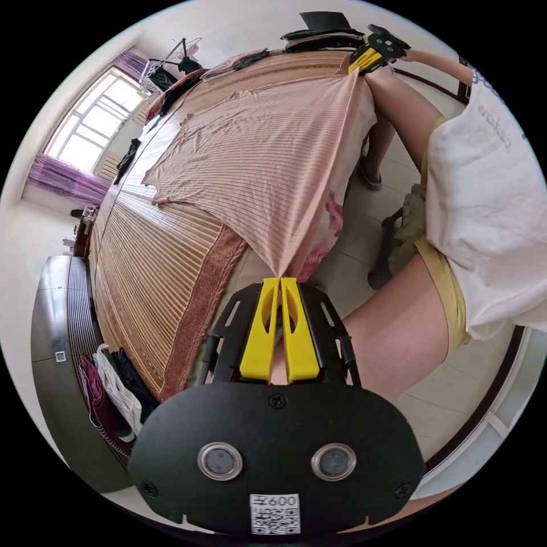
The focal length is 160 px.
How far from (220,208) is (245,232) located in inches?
3.55

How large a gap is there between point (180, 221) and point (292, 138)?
331 millimetres

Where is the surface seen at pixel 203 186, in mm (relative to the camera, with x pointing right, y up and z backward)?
(-177, 222, -334)

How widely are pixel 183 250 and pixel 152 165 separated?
630 mm

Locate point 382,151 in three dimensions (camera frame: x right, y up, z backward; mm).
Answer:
(528, 625, -542)

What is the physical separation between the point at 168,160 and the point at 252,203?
0.536 meters

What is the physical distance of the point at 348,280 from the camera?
32.22 inches

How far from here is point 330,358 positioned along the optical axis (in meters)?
0.066

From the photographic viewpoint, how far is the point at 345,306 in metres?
0.808

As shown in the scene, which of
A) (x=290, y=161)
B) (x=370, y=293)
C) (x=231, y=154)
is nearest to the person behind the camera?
(x=290, y=161)

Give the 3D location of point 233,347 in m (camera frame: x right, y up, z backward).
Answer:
(-0.020, -0.034, -0.071)

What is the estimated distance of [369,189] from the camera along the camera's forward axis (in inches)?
31.53

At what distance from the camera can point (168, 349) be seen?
1.032 ft

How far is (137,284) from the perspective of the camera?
40.0 centimetres

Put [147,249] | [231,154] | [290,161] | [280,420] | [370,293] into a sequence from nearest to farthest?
[280,420] < [290,161] < [231,154] < [147,249] < [370,293]

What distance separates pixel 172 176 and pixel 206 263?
0.391 m

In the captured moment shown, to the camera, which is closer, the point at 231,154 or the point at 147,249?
the point at 231,154

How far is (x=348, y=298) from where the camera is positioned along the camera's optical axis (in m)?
0.808

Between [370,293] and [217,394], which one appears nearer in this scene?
[217,394]

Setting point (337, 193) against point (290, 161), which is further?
point (337, 193)

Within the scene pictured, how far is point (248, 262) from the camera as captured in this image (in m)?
0.278

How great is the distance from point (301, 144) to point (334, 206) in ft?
0.523

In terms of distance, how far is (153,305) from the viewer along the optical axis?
350 millimetres
